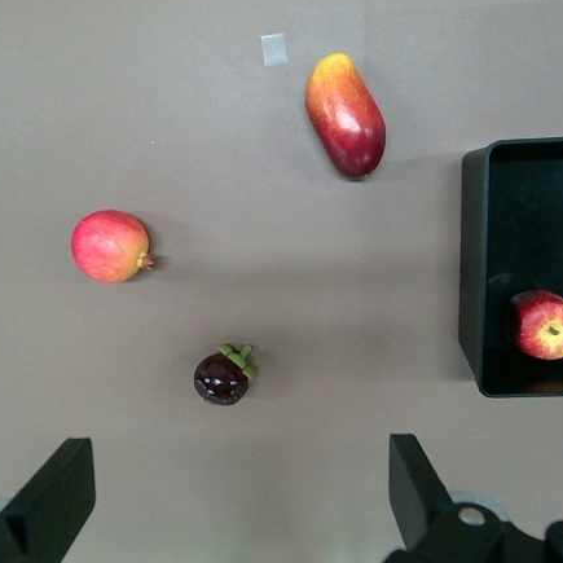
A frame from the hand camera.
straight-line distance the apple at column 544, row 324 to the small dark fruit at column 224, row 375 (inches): 13
